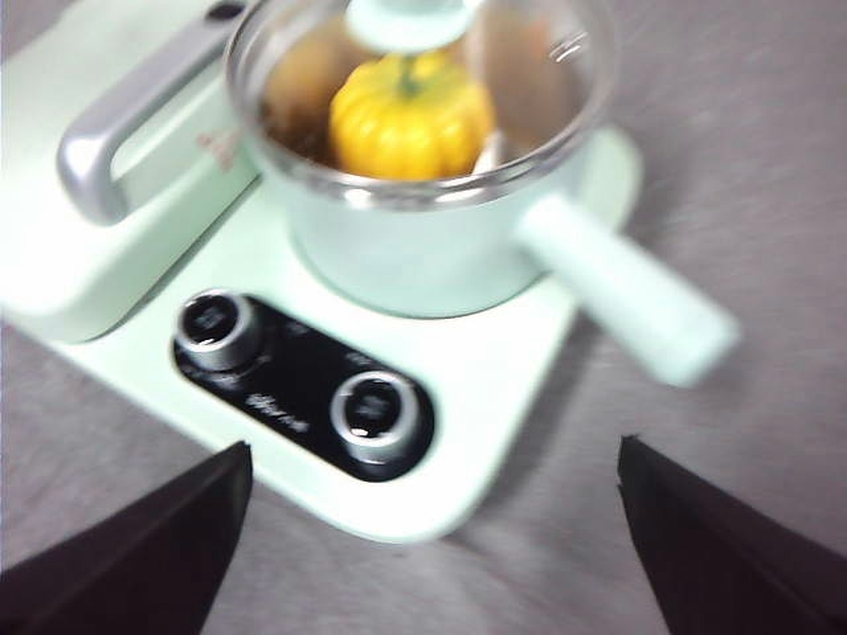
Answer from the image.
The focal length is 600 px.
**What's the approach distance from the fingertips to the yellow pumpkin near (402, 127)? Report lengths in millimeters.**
190 mm.

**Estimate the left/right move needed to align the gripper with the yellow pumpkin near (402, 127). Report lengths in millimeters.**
15 mm to the left.

